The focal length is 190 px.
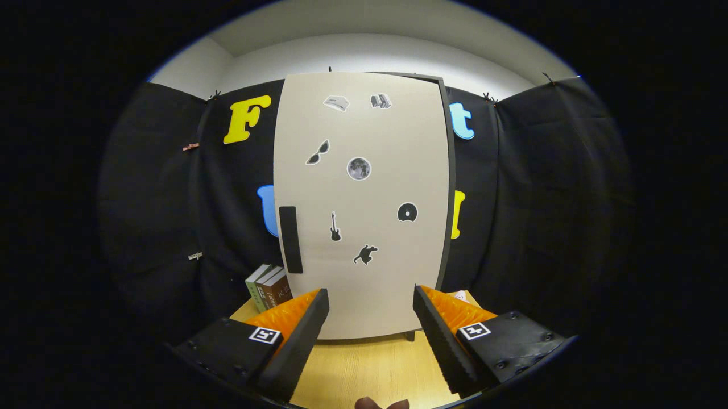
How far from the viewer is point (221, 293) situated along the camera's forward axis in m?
0.72

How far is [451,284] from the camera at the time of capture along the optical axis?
999 mm

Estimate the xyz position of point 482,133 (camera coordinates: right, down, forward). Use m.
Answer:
(0.649, -0.511, 0.828)

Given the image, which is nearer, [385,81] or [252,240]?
[385,81]

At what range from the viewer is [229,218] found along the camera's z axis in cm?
77.0

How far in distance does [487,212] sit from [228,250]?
4.853ft

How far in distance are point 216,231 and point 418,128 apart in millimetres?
1066

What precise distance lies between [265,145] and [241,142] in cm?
16.2

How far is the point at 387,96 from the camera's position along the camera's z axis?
316mm

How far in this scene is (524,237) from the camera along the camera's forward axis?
0.74 meters

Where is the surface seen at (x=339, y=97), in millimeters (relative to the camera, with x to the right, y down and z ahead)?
(-58, -259, 299)

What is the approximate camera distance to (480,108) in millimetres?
800

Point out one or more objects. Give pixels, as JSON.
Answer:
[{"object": "bench", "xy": [364, 369]}]

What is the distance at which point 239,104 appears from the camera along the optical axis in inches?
27.25

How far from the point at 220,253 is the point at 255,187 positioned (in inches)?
18.57

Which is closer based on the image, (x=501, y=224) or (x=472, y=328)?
(x=472, y=328)

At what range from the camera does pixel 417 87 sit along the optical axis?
1.053 ft

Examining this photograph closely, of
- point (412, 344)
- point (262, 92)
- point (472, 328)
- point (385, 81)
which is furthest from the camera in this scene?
point (262, 92)
